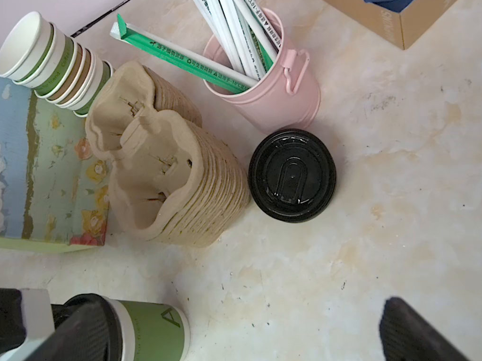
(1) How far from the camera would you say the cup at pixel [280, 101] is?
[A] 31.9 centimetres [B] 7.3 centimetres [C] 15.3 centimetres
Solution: A
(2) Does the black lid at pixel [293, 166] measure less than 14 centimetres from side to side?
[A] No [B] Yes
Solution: B
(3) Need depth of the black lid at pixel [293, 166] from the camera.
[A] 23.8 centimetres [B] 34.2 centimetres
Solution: B
